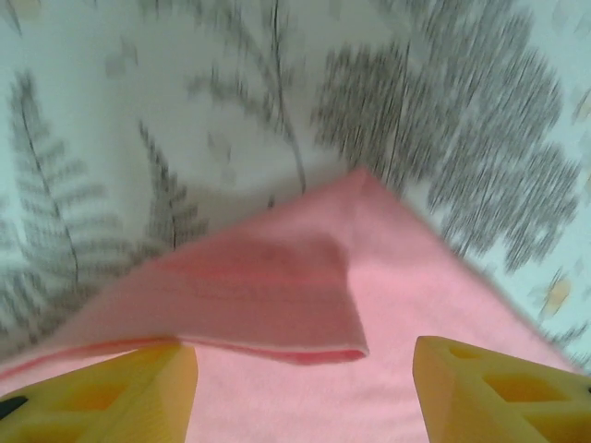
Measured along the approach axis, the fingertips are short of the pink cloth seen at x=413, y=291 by 4.2 centimetres.
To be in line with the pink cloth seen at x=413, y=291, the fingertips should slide 4.1 centimetres right.
